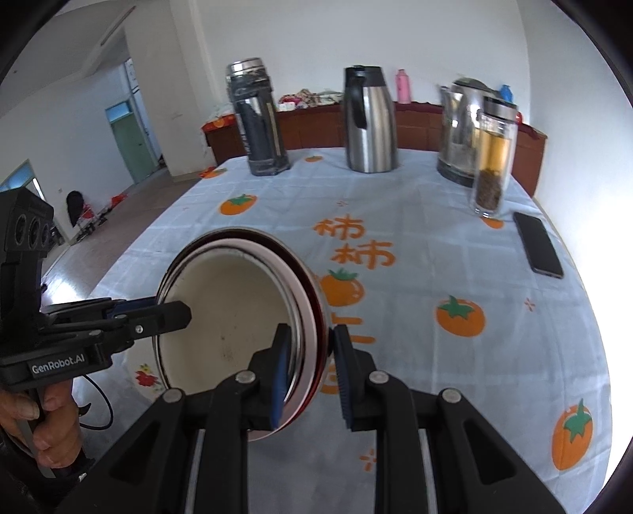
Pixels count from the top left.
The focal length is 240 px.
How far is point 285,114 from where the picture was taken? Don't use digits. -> one hundred ninety-five centimetres
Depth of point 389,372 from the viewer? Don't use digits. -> twenty-one centimetres
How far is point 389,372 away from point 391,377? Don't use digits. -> fifteen centimetres
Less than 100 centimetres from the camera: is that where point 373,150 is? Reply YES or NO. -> YES
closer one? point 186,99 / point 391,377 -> point 391,377
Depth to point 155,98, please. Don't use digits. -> two hundred forty-three centimetres
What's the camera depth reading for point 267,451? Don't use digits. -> seventeen centimetres
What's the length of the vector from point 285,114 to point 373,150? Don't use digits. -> one hundred ninety-five centimetres
